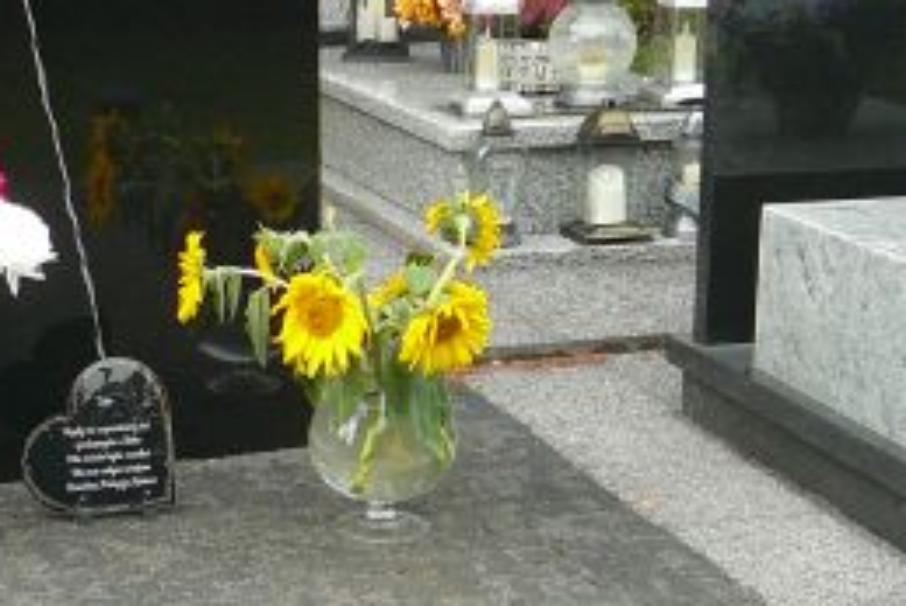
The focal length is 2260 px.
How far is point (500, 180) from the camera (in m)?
4.650
